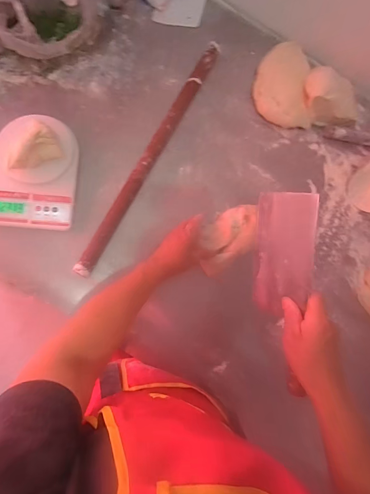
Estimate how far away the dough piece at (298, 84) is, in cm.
59.1
